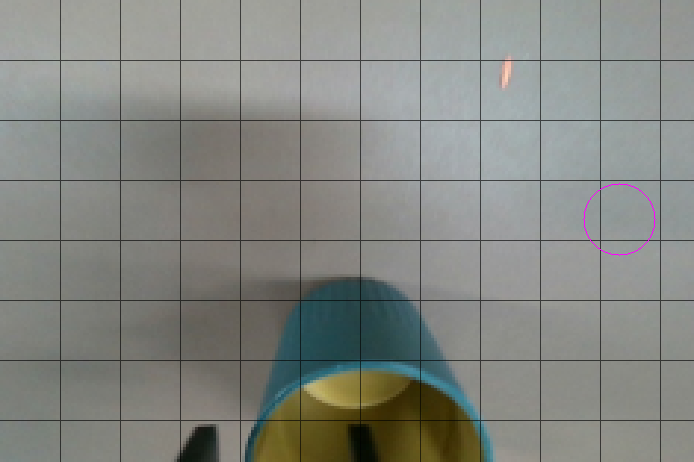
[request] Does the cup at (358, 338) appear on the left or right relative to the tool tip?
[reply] Right
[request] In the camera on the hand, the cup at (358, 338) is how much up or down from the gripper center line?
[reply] Up: 4.0 centimeters
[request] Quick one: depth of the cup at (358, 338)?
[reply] Around 15.9 centimeters
